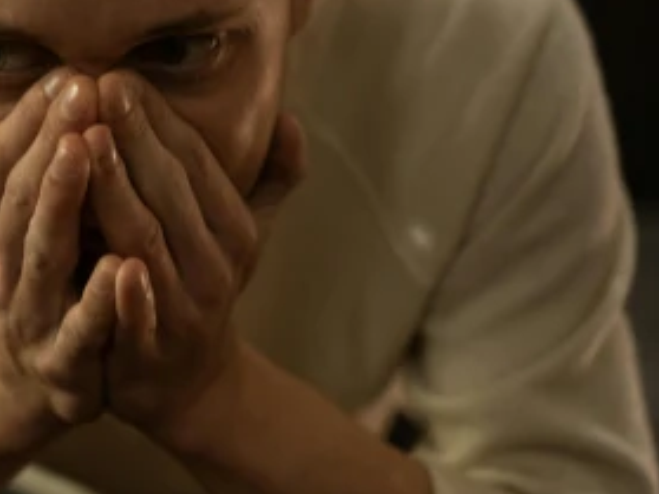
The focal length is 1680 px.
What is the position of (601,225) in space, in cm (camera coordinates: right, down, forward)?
(10, -1, 67)

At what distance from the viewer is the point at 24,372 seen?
58cm

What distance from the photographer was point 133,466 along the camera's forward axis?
73 centimetres

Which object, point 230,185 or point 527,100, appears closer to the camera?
point 230,185

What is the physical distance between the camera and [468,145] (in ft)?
2.21

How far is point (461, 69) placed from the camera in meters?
0.68

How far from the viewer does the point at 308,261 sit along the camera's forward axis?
71 cm

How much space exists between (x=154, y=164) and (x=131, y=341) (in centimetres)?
6

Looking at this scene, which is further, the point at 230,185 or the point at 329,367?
the point at 329,367

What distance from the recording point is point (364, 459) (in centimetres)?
63

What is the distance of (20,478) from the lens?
0.77 metres

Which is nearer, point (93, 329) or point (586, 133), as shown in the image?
point (93, 329)

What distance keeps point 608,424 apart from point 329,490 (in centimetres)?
12

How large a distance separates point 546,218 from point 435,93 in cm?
7

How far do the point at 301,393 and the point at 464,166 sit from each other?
0.12 meters

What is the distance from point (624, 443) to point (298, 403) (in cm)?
13

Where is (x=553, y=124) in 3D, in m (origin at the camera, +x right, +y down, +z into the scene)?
(0.09, -0.05, 0.67)

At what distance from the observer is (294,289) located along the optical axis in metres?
0.71

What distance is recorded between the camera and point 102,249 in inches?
21.8

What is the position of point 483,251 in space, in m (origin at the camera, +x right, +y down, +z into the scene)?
(0.06, 0.00, 0.68)

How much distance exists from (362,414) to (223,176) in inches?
9.2
